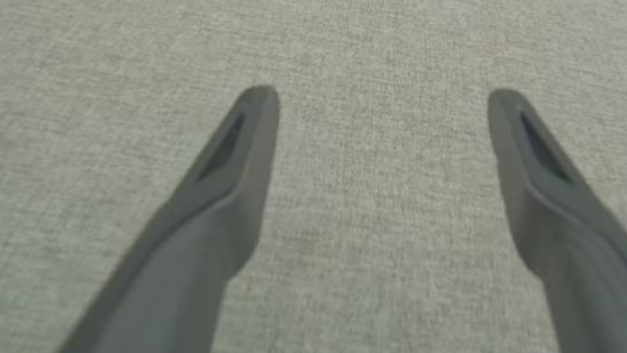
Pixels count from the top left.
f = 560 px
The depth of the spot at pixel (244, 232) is 8.7 centimetres.
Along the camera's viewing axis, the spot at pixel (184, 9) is 20.2 centimetres out.
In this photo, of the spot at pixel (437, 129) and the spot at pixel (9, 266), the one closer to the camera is the spot at pixel (9, 266).
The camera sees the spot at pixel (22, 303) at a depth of 13.5 centimetres.
